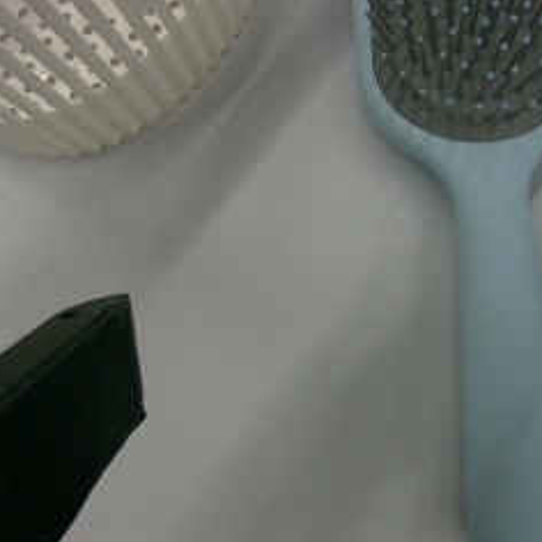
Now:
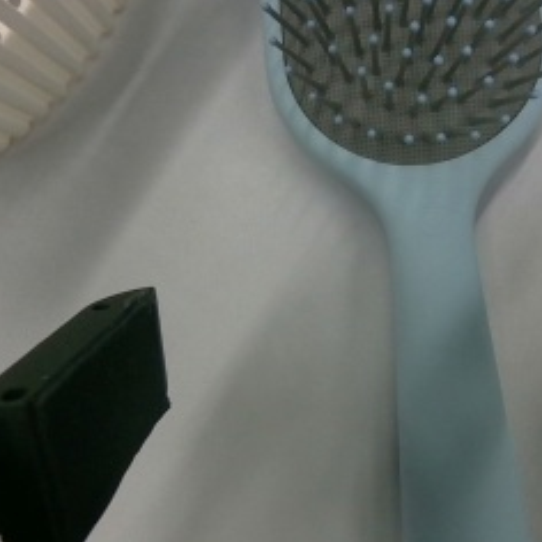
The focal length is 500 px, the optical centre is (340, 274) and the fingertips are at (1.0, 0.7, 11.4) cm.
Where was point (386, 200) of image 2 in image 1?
[454, 177]
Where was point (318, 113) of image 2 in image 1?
[400, 97]
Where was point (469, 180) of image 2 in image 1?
[525, 159]
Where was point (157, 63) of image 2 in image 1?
[263, 76]
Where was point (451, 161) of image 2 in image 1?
[510, 140]
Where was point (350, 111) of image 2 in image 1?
[426, 93]
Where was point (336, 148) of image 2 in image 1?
[412, 128]
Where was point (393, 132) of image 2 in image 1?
[462, 111]
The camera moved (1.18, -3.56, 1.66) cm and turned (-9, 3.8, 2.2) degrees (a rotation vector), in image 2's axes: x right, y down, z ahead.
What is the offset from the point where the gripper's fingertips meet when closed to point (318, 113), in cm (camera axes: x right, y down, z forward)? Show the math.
Same point in image 1: (400, 97)
Lens distortion: small
With the camera's turn undone = (400, 97) rotated by (9, -3.8, -2.2) degrees = (361, 2)
Parallax in y = 2 - 113 = -111 px
Pixels from centre = 2 - 274 = -272 px
Depth = (focal length * move down - pixels from centre * move ahead) / parallax = (500 * (-3.56) - (-272) * 1.66) / (-111) = (-1780 - (-451.52)) / (-111) = -1328.48 / (-111) = 12.0 cm
Right of the camera = (x - centre x) * depth / focal length = (318 - 340) * 12.0 / 500 = -0.5 cm
Down from the camera = (y - centre y) * depth / focal length = (113 - 274) * 12.0 / 500 = -3.9 cm
From the fingertips = (right, down, depth) - fingertips = (-0.5, -3.9, 12.0) - (1.0, 0.7, 11.4) = (-1.5, -4.6, 0.6) cm
If I closed now, would that point be between the fingertips? no
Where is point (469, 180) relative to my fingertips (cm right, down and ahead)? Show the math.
Same point in image 1: (525, 159)
Lens distortion: small
With the camera's turn undone = (525, 159) rotated by (9, -3.8, -2.2) degrees = (490, 69)
Parallax in y = 69 - 180 = -111 px
Pixels from centre = 69 - 274 = -205 px
Depth = (focal length * move down - pixels from centre * move ahead) / parallax = (500 * (-3.56) - (-205) * 1.66) / (-111) = (-1780 - (-340.3)) / (-111) = -1439.7 / (-111) = 13.0 cm
Right of the camera = (x - centre x) * depth / focal length = (469 - 340) * 13.0 / 500 = 3.4 cm
Down from the camera = (y - centre y) * depth / focal length = (180 - 274) * 13.0 / 500 = -2.4 cm
From the fingertips = (right, down, depth) - fingertips = (3.4, -2.4, 13.0) - (1.0, 0.7, 11.4) = (2.4, -3.1, 1.6) cm
If I closed now, would that point be between the fingertips? no
